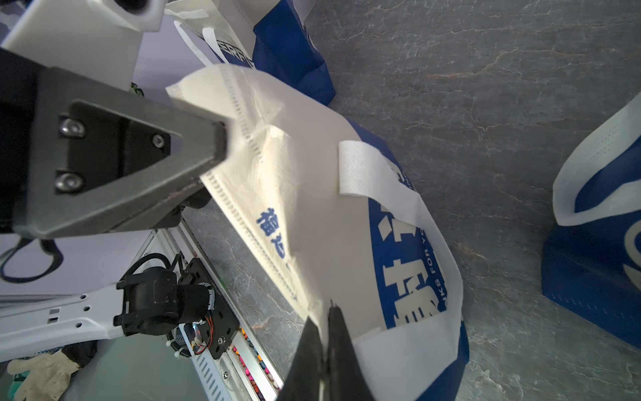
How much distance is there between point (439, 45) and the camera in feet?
1.30

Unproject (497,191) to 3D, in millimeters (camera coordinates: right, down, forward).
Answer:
(226, -3, 290)

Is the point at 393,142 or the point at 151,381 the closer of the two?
the point at 393,142

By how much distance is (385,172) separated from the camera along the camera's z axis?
12.6cm

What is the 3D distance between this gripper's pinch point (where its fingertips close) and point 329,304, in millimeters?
15

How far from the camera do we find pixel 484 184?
29.9 cm

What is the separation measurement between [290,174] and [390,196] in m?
0.07

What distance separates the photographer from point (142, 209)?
0.310 feet

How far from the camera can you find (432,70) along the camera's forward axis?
1.267 feet

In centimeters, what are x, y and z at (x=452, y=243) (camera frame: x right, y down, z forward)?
(17.1, 5.9, 29.5)

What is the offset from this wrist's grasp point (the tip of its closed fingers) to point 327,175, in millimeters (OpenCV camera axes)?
(2, -59, 9)

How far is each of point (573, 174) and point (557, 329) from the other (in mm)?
157

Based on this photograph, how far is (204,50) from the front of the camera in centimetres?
34.5

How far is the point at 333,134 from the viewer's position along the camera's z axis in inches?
4.55

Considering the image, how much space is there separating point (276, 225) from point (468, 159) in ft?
1.08

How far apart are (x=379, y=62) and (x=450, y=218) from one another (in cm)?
31.3

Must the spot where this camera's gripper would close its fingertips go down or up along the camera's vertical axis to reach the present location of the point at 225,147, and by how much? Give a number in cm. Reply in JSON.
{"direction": "up", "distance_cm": 6.8}

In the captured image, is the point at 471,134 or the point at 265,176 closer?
the point at 265,176

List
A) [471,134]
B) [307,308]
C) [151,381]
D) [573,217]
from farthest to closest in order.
[151,381]
[471,134]
[573,217]
[307,308]

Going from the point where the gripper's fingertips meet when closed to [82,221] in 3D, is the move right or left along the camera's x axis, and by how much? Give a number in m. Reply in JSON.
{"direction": "left", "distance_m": 0.092}

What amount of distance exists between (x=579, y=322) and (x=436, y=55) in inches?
15.30

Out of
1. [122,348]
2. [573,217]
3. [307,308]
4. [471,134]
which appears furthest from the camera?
[122,348]

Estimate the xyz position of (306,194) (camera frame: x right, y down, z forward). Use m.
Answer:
(-0.006, 0.000, 0.092)

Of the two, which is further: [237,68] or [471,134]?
[471,134]

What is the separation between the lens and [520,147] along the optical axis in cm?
29.3

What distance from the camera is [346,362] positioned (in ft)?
0.21

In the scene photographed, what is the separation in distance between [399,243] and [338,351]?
0.08m
